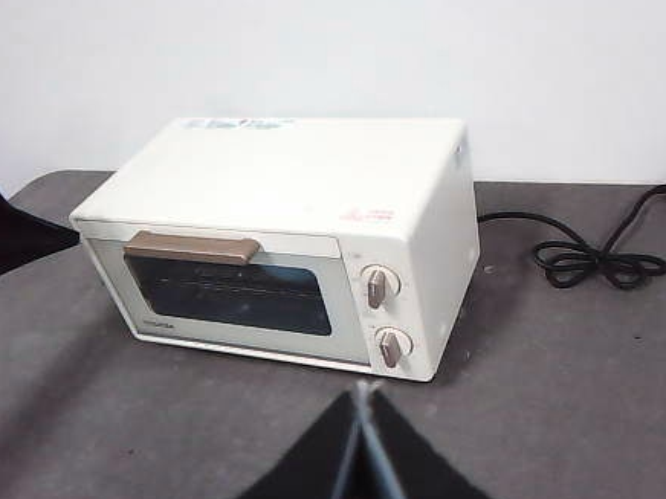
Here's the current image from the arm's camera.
Question: What is the true 3D distance from the spot at (660,486) to the spot at (38,38)? Roughly is fine. Reply in plain English.
Answer: ~101 centimetres

Question: Which is at a greater distance from the camera, the spot at (660,486) or the spot at (491,2)? Reply in plain English.
Answer: The spot at (491,2) is further away.

Question: I'd like to know which is nearer the camera: the spot at (631,25) or the spot at (38,38). Reply in plain English.
Answer: I'd say the spot at (631,25).

Question: In three-dimensional space, how far apart are the spot at (631,25) and the spot at (636,154)? Roughly is fine. Reply in plain English.
Answer: Roughly 17 centimetres.

